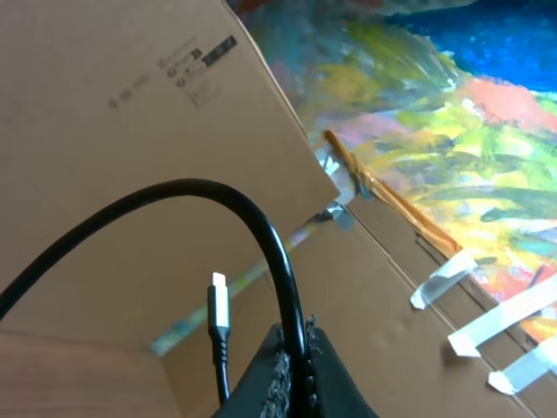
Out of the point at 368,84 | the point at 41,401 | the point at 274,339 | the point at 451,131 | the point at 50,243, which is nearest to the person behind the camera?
the point at 274,339

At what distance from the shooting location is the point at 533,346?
810 millimetres

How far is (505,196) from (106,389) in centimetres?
109.8

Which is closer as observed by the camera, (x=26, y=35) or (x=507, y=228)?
(x=26, y=35)

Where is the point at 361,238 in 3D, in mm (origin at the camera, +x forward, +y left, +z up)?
(1048, -234, -83)

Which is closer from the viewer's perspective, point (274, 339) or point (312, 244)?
point (274, 339)

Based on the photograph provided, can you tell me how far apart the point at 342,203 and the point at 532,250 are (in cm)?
49.9

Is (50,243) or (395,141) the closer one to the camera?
(50,243)

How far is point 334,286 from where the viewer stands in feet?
3.387

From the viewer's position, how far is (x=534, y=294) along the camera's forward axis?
2.766 feet

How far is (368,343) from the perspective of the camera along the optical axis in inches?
37.11

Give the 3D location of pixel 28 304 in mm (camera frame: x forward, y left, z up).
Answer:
(789, 505, -194)

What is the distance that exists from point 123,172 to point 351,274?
63.0 centimetres

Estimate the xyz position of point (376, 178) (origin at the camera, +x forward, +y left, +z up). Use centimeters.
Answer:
(108.8, -28.8, 9.0)

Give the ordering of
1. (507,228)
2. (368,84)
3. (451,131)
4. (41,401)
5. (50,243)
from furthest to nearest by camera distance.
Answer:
(368,84)
(451,131)
(507,228)
(41,401)
(50,243)

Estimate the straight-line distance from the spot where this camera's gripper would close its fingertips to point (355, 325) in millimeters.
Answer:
937

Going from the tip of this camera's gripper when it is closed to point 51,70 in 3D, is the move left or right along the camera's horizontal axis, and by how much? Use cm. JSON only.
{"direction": "left", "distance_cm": 31.1}

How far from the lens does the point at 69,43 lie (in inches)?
20.26

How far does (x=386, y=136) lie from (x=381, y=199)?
0.204m

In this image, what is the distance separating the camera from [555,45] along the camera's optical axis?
3.339 ft

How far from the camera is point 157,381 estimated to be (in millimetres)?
1088

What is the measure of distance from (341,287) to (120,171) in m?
0.632

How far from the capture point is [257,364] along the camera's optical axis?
0.233 feet

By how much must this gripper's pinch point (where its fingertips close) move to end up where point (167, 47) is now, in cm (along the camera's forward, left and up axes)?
(48.1, 17.1, 27.7)

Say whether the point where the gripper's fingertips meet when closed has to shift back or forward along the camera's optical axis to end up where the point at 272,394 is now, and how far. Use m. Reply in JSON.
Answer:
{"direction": "back", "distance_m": 0.034}

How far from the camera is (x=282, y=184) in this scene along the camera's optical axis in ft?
3.058

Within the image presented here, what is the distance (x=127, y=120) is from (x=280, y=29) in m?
1.054
